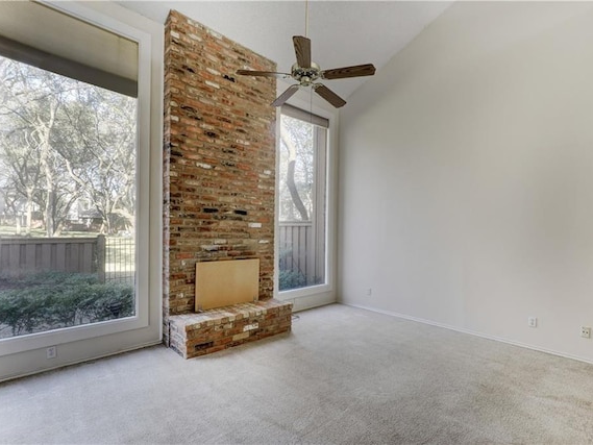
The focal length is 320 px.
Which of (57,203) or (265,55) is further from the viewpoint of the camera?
(265,55)

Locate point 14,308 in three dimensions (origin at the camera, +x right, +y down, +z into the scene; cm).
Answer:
(-241, 74, 281)

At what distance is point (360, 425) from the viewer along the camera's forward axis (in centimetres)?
216

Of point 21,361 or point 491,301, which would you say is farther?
point 491,301

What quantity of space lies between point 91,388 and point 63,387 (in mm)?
232

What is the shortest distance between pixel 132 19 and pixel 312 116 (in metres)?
2.73

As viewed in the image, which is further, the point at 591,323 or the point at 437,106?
the point at 437,106

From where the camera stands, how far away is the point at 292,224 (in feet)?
16.6

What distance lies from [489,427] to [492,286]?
211cm

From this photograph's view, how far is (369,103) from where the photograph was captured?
514cm

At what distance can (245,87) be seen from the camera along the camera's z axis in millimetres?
4203

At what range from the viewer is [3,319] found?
2.76 meters

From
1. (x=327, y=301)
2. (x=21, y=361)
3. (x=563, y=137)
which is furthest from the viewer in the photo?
(x=327, y=301)

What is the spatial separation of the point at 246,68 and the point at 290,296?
10.6 ft

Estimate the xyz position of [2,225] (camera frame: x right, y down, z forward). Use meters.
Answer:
(-2.45, 0.03, 2.75)

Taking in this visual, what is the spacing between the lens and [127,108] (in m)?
3.41

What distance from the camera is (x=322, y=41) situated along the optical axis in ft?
14.2

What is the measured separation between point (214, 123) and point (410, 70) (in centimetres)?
291

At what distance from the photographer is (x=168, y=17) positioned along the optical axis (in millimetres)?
3520

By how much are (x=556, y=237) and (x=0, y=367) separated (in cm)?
535

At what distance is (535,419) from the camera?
88.2 inches

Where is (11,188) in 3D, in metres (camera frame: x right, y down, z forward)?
(-2.41, -0.29, 2.79)

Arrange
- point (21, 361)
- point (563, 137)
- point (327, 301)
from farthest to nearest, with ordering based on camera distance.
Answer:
point (327, 301) → point (563, 137) → point (21, 361)
